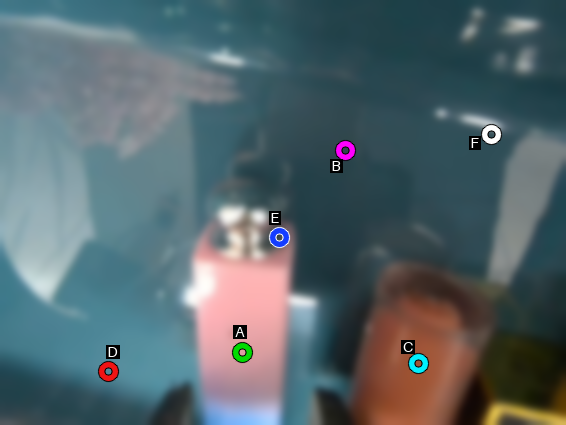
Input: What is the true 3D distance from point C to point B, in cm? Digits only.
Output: 4.3
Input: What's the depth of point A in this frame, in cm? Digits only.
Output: 8.1
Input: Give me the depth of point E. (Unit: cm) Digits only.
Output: 7.6
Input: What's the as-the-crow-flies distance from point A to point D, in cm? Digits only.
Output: 5.9
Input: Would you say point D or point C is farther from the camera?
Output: point D
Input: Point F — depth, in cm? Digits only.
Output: 7.7
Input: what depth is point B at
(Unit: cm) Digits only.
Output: 8.0
